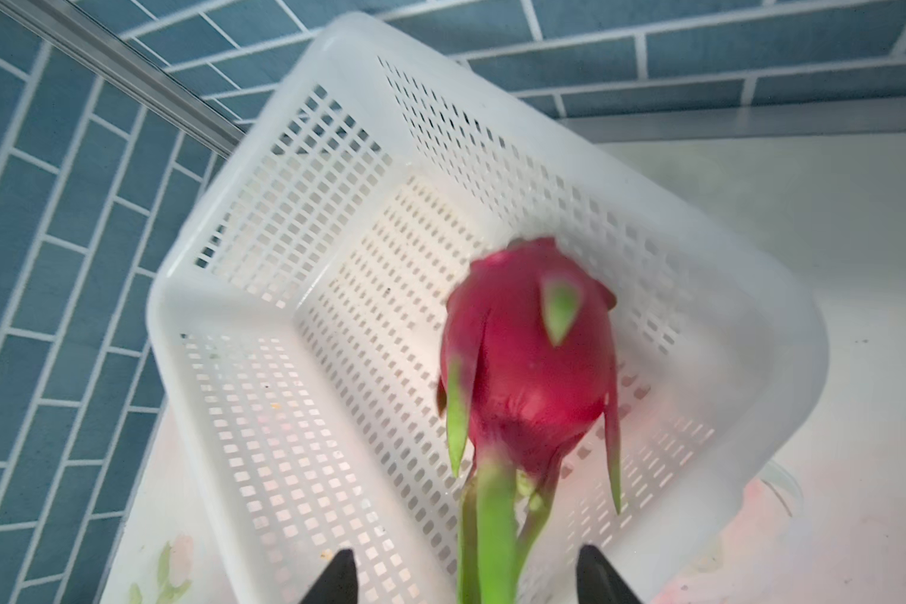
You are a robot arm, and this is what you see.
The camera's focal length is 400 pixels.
1. Left or right: where is the perforated white basket at 393,166 relative to the jaws?
left
2. whats the distance to the dragon fruit at 528,364 from the gripper fingers
around 93 millimetres
3. Going 600 millimetres along the direction the fingers point: short of the perforated white basket at 393,166 still?
no
4. In the wrist image, what vertical offset does the perforated white basket at 393,166 have from the end effector's pointing axis?
up by 53 millimetres
